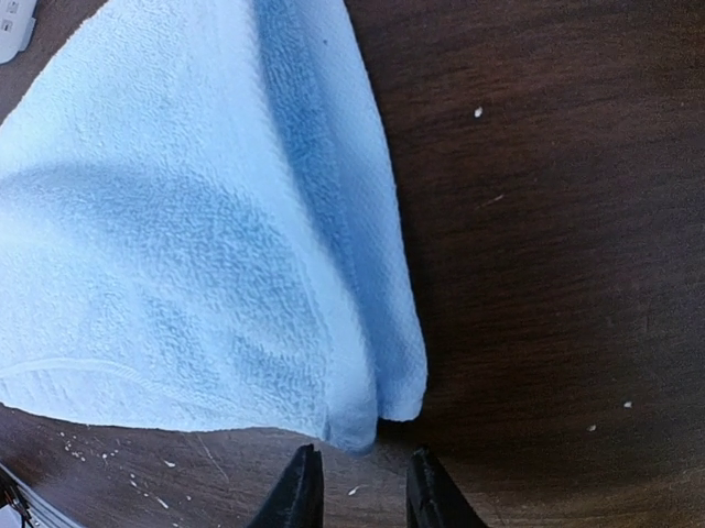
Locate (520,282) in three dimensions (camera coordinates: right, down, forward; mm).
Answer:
(38, 5, 82)

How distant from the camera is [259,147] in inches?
3.57

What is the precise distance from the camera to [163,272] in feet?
0.347

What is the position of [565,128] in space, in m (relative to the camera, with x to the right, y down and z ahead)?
(0.048, -0.031, 0.073)

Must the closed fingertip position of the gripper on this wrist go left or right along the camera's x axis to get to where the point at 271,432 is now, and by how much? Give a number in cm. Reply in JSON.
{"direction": "left", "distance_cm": 3.0}

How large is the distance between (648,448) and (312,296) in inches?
4.26

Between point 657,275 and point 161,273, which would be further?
point 161,273

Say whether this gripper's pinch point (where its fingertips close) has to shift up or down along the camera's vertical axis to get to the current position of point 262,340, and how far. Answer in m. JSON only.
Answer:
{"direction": "up", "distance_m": 0.033}

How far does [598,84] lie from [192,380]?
0.145 meters

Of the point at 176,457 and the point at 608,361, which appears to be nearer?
the point at 608,361

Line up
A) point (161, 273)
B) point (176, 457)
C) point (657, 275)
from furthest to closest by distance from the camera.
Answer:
point (176, 457)
point (161, 273)
point (657, 275)

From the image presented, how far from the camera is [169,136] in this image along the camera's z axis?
0.099 metres

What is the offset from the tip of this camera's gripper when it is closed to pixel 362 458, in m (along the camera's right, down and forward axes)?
(0.000, 0.006, 0.012)

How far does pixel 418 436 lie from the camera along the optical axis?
0.097 meters

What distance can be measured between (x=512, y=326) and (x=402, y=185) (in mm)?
43

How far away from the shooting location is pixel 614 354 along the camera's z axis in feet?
0.253

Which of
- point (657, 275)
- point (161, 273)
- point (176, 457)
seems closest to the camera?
point (657, 275)

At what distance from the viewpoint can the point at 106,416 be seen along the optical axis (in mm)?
143

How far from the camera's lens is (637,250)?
0.072 metres

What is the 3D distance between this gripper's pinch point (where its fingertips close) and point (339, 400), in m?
0.019

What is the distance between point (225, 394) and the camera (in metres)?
0.110

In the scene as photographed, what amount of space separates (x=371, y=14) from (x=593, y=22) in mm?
56

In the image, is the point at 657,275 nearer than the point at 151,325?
Yes

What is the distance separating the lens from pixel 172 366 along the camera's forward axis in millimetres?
114

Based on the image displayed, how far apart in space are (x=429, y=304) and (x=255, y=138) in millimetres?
61

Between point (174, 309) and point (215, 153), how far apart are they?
0.051 metres

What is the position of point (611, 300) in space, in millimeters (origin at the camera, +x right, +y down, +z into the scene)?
(61, 9, 76)
